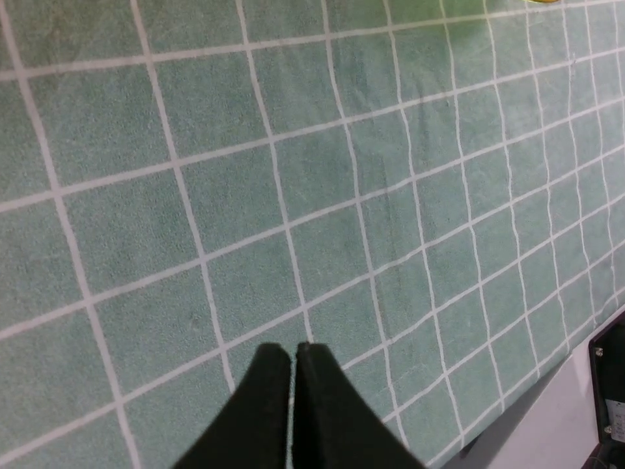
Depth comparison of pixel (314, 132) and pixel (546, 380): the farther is pixel (546, 380).
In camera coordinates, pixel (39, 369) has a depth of 19 centimetres.
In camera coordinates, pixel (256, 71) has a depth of 25 centimetres.
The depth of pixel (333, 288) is 29 centimetres.
